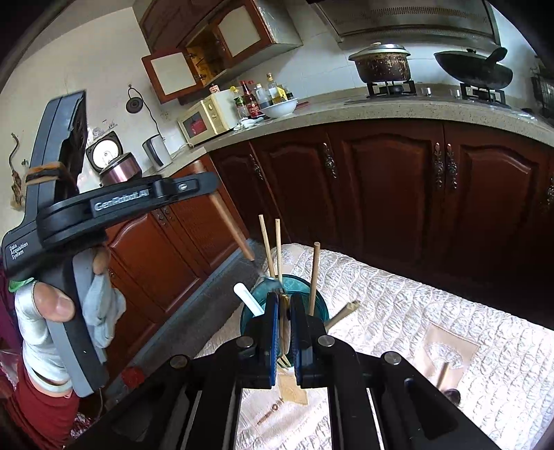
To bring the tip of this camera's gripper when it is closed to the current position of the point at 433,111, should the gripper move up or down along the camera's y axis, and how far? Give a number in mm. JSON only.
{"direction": "up", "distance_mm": 397}

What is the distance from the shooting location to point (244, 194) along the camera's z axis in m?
1.236

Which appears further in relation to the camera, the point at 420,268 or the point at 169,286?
the point at 169,286

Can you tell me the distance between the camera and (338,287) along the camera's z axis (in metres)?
0.377

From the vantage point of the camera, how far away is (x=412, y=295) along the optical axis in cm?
28.9

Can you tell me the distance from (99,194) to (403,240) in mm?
905

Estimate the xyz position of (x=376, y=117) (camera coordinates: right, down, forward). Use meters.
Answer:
(0.288, -0.382, 0.499)

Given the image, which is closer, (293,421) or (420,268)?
(293,421)

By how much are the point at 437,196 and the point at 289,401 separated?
0.703 metres

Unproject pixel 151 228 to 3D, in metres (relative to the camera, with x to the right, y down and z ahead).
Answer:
(-0.696, -0.095, 1.011)

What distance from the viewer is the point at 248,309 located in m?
0.292

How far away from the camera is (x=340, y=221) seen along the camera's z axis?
92.0cm

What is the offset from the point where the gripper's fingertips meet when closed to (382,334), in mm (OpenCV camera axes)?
(171, 111, 177)

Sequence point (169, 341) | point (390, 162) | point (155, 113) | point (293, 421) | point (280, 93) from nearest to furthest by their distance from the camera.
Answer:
point (293, 421) → point (390, 162) → point (280, 93) → point (169, 341) → point (155, 113)

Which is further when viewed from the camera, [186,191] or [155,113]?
[155,113]

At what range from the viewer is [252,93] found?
1027 millimetres

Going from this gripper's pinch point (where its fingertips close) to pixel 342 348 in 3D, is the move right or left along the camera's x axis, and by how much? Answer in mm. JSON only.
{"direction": "right", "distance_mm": 23}

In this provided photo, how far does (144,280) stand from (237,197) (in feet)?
2.496

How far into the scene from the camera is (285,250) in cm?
49.5

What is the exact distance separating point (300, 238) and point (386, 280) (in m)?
0.883

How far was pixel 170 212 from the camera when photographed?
1078 mm

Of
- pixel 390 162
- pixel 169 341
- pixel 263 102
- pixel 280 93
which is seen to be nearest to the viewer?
pixel 390 162

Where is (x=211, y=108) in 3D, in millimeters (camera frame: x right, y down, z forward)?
(-437, -891, 1117)

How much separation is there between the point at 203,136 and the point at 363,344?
5.139 feet

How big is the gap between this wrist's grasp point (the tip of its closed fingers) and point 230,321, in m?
0.355

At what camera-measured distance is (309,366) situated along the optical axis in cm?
7.1

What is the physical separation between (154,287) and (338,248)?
3.474 ft
